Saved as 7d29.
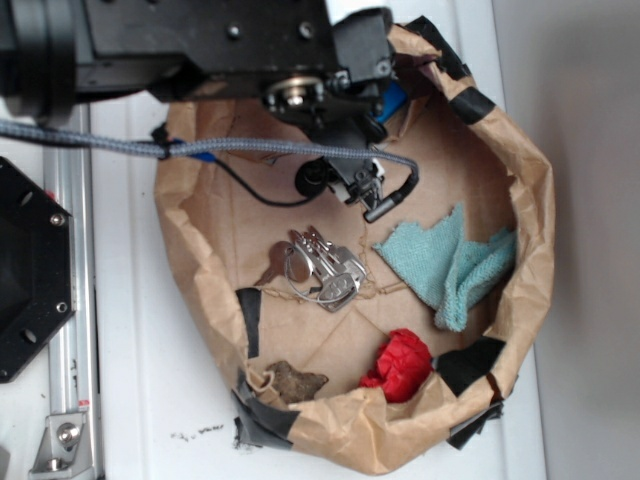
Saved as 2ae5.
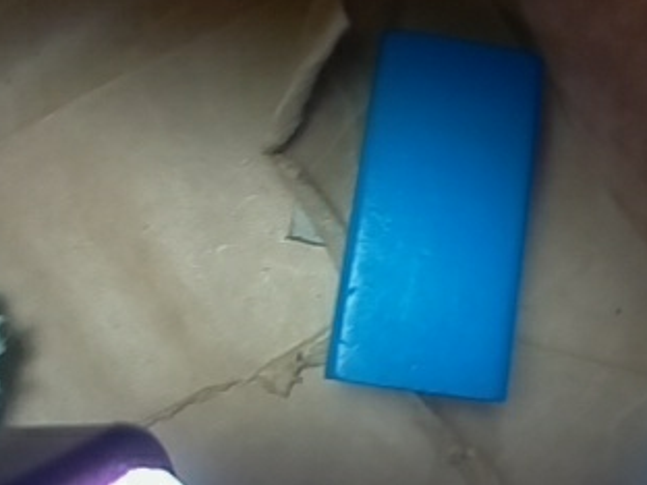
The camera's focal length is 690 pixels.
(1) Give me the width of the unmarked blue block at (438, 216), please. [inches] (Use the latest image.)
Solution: Approx. 1.2 in.
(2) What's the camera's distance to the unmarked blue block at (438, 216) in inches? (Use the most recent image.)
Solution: Approx. 4.6 in.
